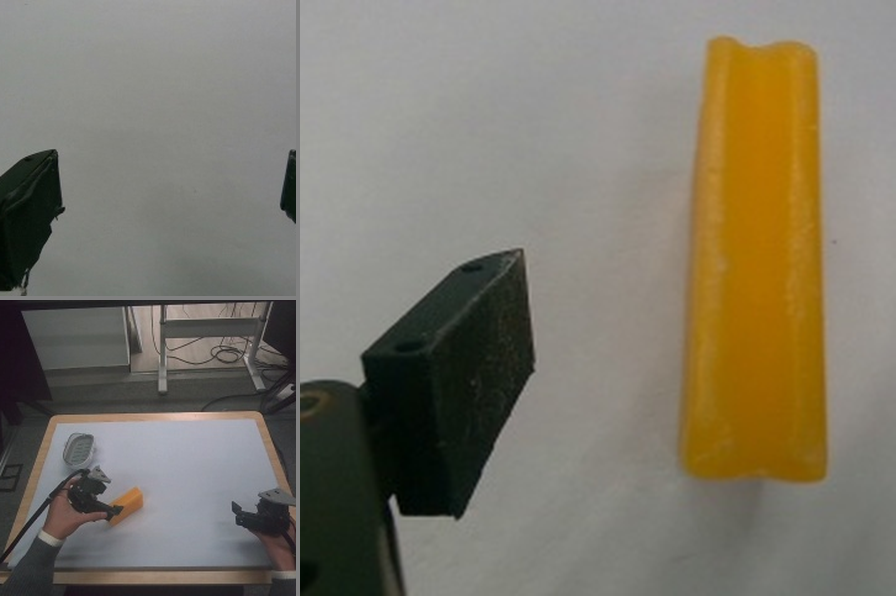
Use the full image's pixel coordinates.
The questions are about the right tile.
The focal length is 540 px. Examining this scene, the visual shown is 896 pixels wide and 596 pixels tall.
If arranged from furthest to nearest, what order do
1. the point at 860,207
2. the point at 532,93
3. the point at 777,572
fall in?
the point at 532,93 > the point at 860,207 > the point at 777,572

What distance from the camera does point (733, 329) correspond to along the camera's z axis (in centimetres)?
11.3

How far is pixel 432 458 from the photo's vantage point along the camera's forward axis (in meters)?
0.079

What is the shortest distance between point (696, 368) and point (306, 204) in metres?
0.167

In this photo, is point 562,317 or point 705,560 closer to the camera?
point 705,560

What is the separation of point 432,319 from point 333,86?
0.183 m

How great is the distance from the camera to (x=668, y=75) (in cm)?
21.1

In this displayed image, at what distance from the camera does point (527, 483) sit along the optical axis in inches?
6.97

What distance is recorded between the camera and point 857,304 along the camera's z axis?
17.8 centimetres

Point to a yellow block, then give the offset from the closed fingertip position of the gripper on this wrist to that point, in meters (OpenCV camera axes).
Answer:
(755, 266), offset (0.012, -0.002, 0.011)

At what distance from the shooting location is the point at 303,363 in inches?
7.77

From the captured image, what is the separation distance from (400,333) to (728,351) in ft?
0.209

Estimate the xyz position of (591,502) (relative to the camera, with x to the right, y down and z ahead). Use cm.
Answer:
(-0.1, 6.5, 17.3)

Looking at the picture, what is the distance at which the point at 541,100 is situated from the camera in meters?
0.214

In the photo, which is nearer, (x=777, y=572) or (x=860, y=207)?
(x=777, y=572)

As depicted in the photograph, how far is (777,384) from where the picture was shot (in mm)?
109

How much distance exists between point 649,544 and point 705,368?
0.083 metres

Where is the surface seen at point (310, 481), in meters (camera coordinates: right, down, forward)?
(-0.030, 0.020, 0.064)
